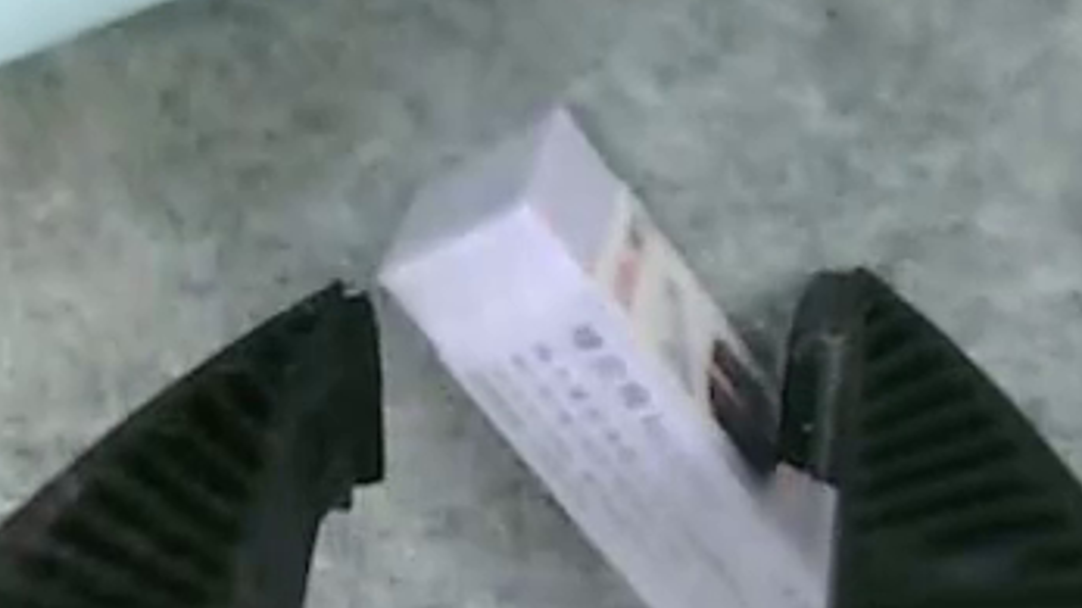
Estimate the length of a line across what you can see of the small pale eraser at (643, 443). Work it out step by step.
Actual size ≈ 1.9 cm
Edge pixels: (563, 505), (749, 363)
Apparent size = √((749 − 563)² + (505 − 363)²) = 234 px
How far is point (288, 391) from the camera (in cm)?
11.1
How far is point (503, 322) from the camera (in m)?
0.10
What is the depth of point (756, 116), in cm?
11.0
